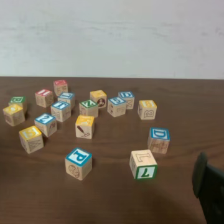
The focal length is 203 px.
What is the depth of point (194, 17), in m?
0.53
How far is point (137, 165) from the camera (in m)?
0.28
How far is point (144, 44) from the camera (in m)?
0.57
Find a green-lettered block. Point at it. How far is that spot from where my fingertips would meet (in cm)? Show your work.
Where the fingertips would meet: at (89, 185), depth ≈ 9.5 cm
Green-lettered block: at (143, 165), depth ≈ 28.3 cm
Forward = object depth - fingertip depth = 28.3 - 9.5 = 18.8 cm
Right of the fingertips ≈ 7.5 cm
Down from the fingertips ≈ 4.2 cm
Total distance = √(forward² + right² + down²) = √(18.8² + 7.5² + 4.2²) = 20.7 cm
